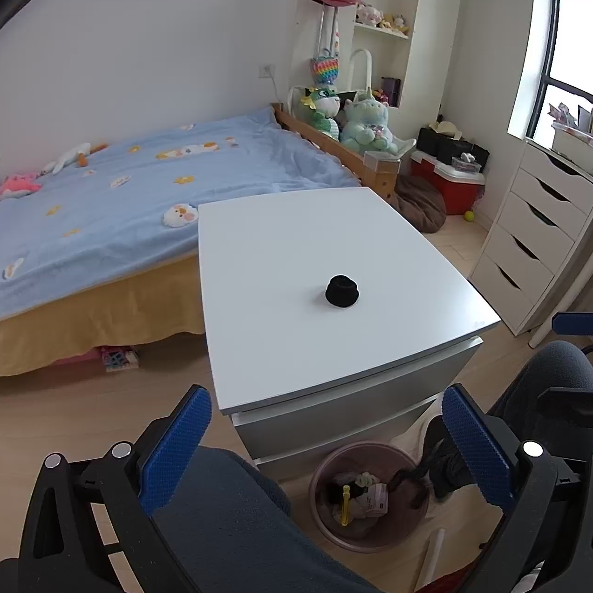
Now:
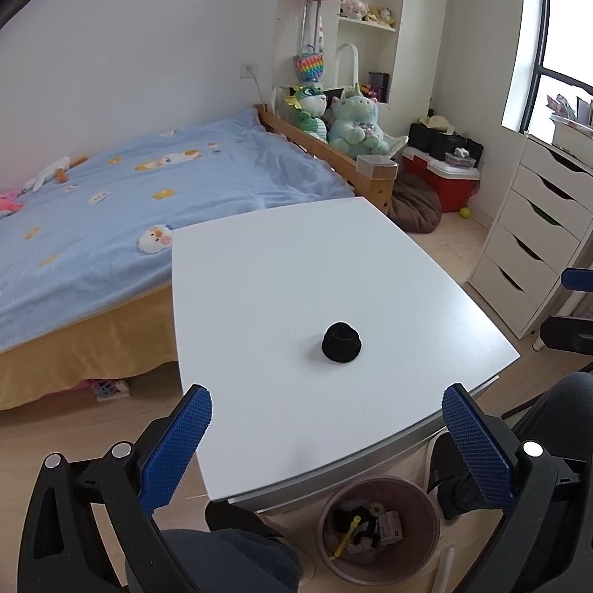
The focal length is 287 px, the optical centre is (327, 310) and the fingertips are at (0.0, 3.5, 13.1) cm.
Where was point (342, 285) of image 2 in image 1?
[346, 252]
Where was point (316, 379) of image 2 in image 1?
[319, 318]
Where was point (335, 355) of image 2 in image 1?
[336, 300]
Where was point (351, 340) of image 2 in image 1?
[350, 288]
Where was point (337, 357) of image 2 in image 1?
[337, 301]
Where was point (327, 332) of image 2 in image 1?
[330, 282]
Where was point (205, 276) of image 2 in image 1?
[229, 241]
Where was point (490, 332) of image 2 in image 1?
[475, 300]
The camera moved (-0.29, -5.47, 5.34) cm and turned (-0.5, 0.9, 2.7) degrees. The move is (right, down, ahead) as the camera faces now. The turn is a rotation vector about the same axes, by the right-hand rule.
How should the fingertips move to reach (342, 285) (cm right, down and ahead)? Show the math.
Match in image 1: (346, 252)
Lens distortion: small
Without the rotation = (346, 252) rotated by (0.5, -0.9, -2.7) degrees = (339, 249)
Parallax in y = 249 − 285 = -36 px
Pixels from centre = 249 − 310 = -61 px
Depth = (focal length × move down − pixels from centre × move ahead) / parallax = (287 × (-5.47) − (-61) × 5.34) / (-36) = (-1569.89 − (-325.74)) / (-36) = -1244.15 / (-36) = 34.6 cm
Right of the camera = (x − centre x) × depth / focal length = (342 − 327) × 34.6 / 287 = 1.8 cm
Down from the camera = (y − centre y) × depth / focal length = (285 − 310) × 34.6 / 287 = -3.0 cm
Offset = (right, down, depth) − fingertips = (1.8, -3.0, 34.6) − (0.0, 3.5, 13.1) = (1.8, -6.5, 21.5) cm
Is that point where the fingertips would close? no
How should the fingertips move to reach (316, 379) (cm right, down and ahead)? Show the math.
Match in image 1: (319, 318)
Lens distortion: small
Without the rotation = (319, 318) rotated by (0.5, -0.9, -2.7) degrees = (315, 316)
Parallax in y = 316 − 379 = -63 px
Pixels from centre = 316 − 310 = 6 px
Depth = (focal length × move down − pixels from centre × move ahead) / parallax = (287 × (-5.47) − 6 × 5.34) / (-63) = (-1569.89 − 32.04) / (-63) = -1601.93 / (-63) = 25.4 cm
Right of the camera = (x − centre x) × depth / focal length = (316 − 327) × 25.4 / 287 = -1.0 cm
Down from the camera = (y − centre y) × depth / focal length = (379 − 310) × 25.4 / 287 = 6.1 cm
Offset = (right, down, depth) − fingertips = (-1.0, 6.1, 25.4) − (0.0, 3.5, 13.1) = (-1.0, 2.6, 12.3) cm
Is that point where the fingertips would close? no
